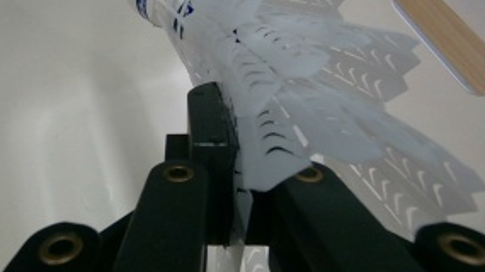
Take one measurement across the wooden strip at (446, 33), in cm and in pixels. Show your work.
Real size ≈ 2.1 cm
Endpoints: (431, 48), (461, 20)
Size in the image = √((461 - 431)² + (48 - 20)²) = 41 px
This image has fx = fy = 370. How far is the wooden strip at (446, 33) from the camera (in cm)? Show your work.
Distance = focal length × real size / size in the image = 370 × 2.1 / 41 = 19.0 cm
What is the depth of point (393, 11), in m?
0.230
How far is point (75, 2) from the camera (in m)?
0.211
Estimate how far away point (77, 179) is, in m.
0.236
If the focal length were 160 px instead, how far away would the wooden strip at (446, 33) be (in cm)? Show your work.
Distance = focal length × real size / size in the image = 160 × 2.1 / 41 = 8.2 cm
